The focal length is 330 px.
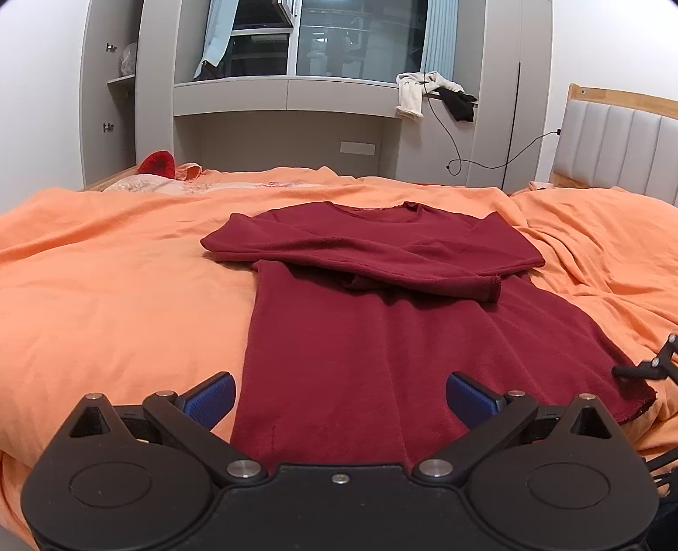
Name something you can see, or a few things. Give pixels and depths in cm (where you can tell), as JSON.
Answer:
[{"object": "dark red long-sleeved shirt", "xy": [381, 340], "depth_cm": 24.4}, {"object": "padded headboard", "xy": [621, 143]}, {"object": "orange bed cover", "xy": [97, 278], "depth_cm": 30.3}]

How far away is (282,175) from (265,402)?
1189 millimetres

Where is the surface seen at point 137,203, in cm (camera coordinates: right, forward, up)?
(-37.8, 52.3, 14.1)

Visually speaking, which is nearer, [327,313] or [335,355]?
[335,355]

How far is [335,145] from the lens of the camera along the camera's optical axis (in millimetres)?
2288

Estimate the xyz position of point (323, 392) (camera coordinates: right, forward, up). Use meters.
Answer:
(-0.010, 0.190, -0.071)

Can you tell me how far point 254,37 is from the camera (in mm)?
2032

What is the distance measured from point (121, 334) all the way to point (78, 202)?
0.521 meters

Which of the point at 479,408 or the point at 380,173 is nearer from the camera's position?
the point at 479,408

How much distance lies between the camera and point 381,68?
2.331 metres

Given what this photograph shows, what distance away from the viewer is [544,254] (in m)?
0.508

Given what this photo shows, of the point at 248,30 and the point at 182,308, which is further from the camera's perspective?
the point at 248,30

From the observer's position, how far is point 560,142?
1.332 m

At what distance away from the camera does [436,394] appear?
7.90 inches

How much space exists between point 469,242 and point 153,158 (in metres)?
1.242

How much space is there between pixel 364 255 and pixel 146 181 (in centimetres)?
87.2

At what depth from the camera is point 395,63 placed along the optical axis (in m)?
2.317

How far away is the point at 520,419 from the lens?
7.3 cm
